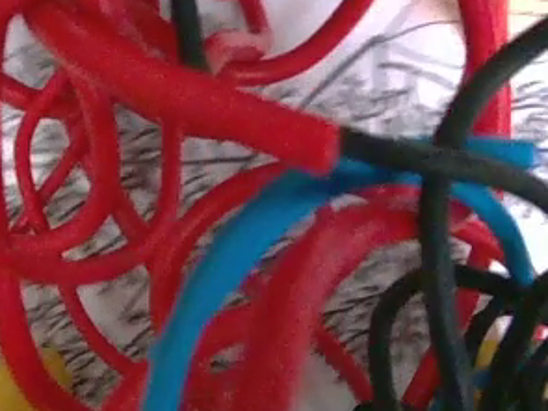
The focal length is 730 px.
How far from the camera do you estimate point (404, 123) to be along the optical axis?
9.8 cm

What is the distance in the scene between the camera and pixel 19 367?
7.4 centimetres

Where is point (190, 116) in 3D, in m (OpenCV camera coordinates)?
(-0.006, -0.006, 0.051)

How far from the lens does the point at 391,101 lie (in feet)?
0.318

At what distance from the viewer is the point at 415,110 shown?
0.098m

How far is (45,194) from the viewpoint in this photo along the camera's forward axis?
0.092 m

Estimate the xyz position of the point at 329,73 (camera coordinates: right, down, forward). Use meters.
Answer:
(0.007, -0.018, 0.095)

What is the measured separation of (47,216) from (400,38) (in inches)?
2.04

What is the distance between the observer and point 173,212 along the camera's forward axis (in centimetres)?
8.6

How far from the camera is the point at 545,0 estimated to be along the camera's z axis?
0.098 m

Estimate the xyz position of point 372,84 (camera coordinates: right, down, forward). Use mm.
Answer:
(13, -16, 96)

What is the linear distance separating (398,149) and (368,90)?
0.046 m

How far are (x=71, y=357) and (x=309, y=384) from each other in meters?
0.032

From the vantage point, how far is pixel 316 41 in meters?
0.091

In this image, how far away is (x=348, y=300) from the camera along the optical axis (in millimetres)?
100

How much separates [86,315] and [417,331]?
0.044 metres
